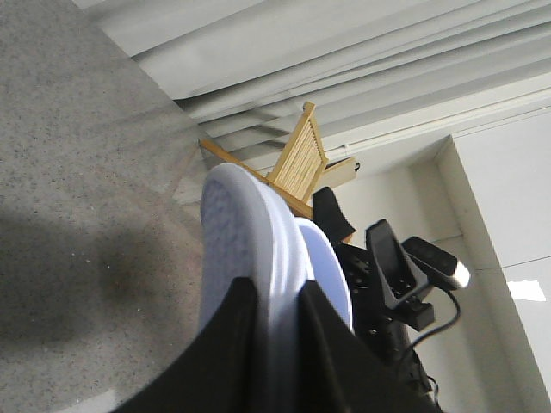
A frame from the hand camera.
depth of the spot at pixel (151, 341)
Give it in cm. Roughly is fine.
53 cm.
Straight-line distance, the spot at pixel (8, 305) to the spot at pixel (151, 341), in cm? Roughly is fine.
About 23 cm apart.
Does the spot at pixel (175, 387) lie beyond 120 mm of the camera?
no
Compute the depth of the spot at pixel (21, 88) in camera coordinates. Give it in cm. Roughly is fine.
41 cm or so.
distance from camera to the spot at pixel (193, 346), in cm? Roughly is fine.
Around 8 cm.
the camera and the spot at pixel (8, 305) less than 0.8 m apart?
yes
